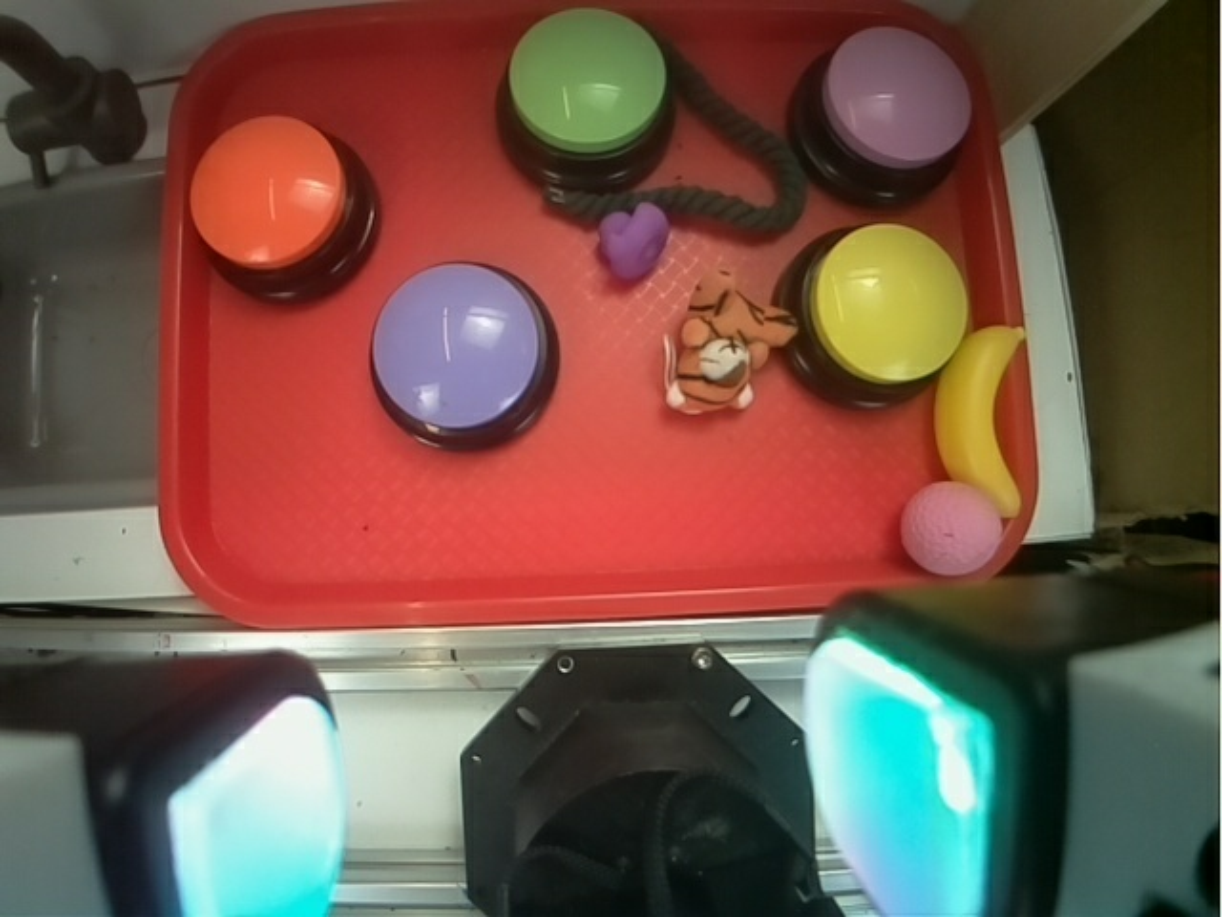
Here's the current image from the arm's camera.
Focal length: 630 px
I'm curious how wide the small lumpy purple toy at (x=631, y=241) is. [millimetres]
32 mm

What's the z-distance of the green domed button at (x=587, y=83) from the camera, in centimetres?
27.6 cm

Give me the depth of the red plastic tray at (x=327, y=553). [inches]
11.6 in

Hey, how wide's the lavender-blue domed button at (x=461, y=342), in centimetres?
8.1 cm

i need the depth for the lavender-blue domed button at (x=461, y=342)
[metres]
0.269 m

